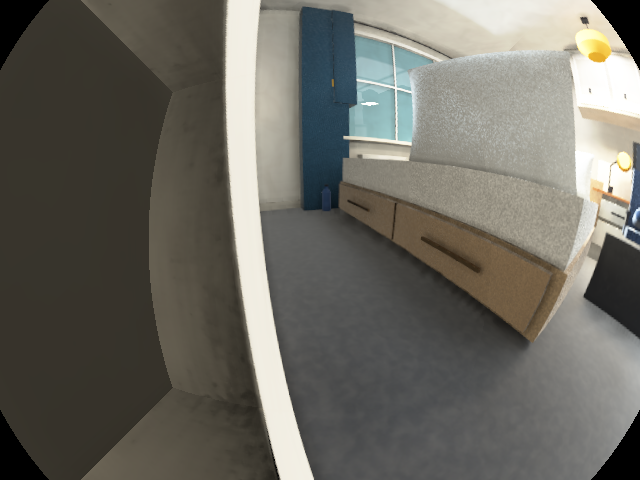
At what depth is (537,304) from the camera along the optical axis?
0.46 metres

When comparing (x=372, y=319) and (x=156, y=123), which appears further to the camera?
(x=372, y=319)

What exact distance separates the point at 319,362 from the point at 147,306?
0.64 metres

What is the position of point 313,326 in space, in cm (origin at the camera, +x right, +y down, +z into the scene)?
(-2.5, 33.1, 79.1)

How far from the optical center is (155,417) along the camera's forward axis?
0.222 ft

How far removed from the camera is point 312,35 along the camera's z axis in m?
1.71

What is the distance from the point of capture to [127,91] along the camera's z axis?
7.2 cm

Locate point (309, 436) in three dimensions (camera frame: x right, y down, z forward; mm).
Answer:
(-26, 490, 388)

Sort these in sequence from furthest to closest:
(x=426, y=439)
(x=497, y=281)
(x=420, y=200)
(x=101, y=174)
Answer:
1. (x=420, y=200)
2. (x=497, y=281)
3. (x=426, y=439)
4. (x=101, y=174)

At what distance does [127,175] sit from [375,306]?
93.7cm

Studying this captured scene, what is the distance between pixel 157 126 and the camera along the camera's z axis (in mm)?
123

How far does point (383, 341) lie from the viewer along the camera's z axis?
70.2 cm

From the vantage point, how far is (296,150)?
2403 mm

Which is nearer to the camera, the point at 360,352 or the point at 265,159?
the point at 360,352

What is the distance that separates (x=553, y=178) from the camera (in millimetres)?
820

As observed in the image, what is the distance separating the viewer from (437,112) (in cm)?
155.6

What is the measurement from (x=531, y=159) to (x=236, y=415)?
1.93 m

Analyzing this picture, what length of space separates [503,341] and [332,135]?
7.735 feet

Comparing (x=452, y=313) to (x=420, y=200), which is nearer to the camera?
(x=452, y=313)

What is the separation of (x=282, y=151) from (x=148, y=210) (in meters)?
2.48

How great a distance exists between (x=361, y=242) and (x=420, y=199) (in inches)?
22.28

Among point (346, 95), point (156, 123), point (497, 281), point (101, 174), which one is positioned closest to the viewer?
point (101, 174)

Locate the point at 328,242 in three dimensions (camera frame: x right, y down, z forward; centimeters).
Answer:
(6.2, 1.8, 158.0)
